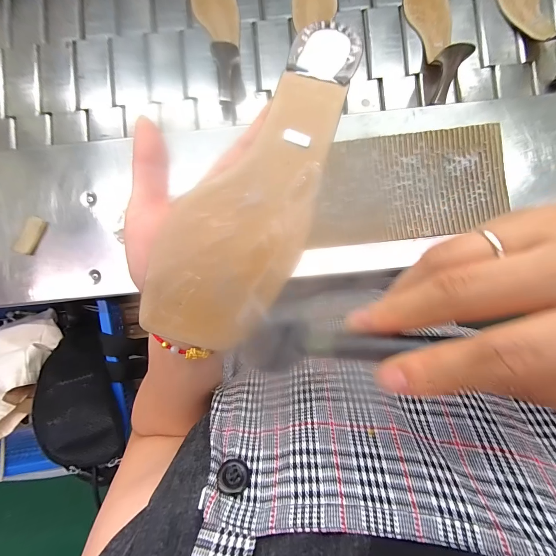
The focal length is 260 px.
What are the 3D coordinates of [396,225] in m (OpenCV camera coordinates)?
(0.180, -0.080, 0.400)

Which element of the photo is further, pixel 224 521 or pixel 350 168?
pixel 350 168

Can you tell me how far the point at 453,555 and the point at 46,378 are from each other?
56.4 centimetres

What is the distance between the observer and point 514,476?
14.0 cm

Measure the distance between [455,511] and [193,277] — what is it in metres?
0.182

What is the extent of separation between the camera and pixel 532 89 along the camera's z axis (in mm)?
453

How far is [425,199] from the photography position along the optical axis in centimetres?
40.4

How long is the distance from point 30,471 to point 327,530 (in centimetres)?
66.5

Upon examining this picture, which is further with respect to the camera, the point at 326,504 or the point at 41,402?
the point at 41,402

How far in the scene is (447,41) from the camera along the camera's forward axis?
0.449 m

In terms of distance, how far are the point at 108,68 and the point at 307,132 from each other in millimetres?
543

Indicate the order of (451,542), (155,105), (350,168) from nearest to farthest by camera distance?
1. (451,542)
2. (350,168)
3. (155,105)

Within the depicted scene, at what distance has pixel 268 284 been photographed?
15.5 centimetres

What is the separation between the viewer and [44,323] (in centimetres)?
48.8

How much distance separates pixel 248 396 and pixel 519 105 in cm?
57.3

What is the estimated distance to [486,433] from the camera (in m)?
0.155

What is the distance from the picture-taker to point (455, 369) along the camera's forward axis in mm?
90

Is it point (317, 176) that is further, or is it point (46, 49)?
point (46, 49)

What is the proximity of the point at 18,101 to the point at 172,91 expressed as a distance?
0.925 feet

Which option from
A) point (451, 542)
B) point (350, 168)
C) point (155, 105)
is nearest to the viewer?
point (451, 542)

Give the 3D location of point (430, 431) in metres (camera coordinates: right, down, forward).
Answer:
(0.094, 0.095, 0.164)

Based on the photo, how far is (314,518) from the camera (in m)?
0.137

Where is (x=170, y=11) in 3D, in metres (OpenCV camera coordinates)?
(-0.196, -0.485, 0.481)
